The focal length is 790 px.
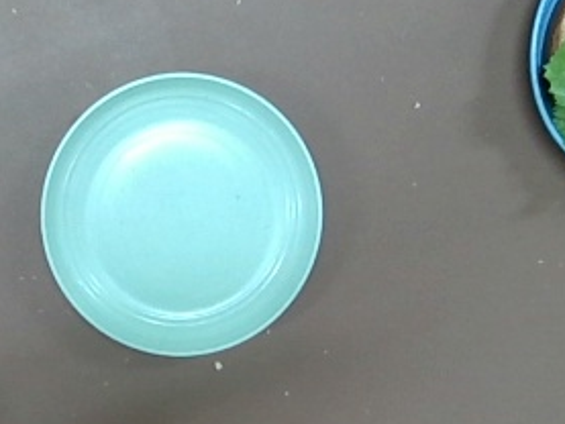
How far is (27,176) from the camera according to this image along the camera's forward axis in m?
0.557

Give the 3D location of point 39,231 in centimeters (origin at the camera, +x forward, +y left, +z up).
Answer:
(56.2, 17.7, -1.3)

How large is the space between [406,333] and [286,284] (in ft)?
0.358

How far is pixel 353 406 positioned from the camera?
0.619 m

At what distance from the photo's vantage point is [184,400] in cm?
59.3

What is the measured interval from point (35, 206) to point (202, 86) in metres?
0.147

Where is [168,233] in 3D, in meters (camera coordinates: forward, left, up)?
(0.575, 0.084, -0.016)

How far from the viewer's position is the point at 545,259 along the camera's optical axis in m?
0.639

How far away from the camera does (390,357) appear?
0.622 m

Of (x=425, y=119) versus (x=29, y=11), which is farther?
(x=425, y=119)

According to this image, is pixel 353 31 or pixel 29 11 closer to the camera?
pixel 29 11

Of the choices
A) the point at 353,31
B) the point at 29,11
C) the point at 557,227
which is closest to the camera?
the point at 29,11

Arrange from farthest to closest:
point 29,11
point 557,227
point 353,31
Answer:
point 557,227, point 353,31, point 29,11

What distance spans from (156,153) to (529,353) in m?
0.331

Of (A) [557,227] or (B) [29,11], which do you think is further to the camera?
(A) [557,227]

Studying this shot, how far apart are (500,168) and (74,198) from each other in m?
0.316

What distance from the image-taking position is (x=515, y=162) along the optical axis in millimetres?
628

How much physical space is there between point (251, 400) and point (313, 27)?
27.8cm

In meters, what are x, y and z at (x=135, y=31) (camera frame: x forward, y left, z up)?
(0.566, 0.104, 0.125)

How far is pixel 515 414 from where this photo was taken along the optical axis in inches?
25.43

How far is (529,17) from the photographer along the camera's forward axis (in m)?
0.621

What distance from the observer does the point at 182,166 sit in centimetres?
57.2

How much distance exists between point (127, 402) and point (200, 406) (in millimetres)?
57
